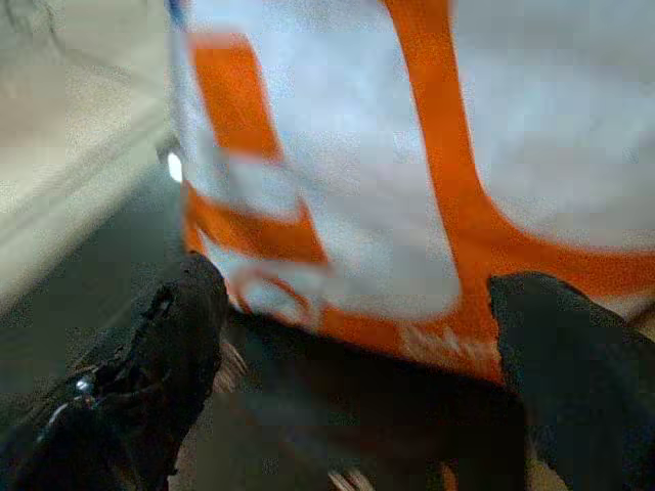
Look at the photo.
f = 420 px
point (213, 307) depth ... 9cm.
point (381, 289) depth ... 22cm.
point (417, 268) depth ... 20cm.
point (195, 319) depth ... 8cm.
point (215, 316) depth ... 9cm.
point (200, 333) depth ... 8cm.
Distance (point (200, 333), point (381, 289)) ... 15cm.
